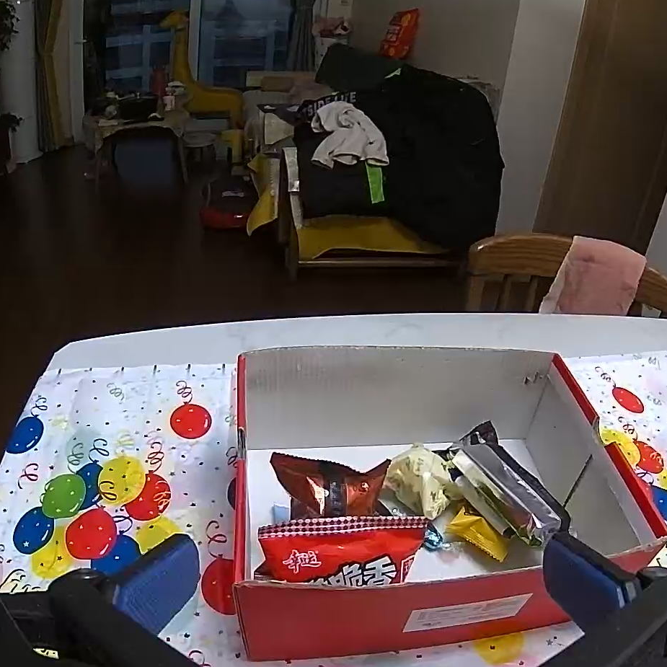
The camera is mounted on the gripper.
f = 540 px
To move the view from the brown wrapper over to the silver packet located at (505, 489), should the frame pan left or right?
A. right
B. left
A. right
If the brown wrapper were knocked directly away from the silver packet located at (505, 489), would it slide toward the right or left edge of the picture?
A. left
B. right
A. left
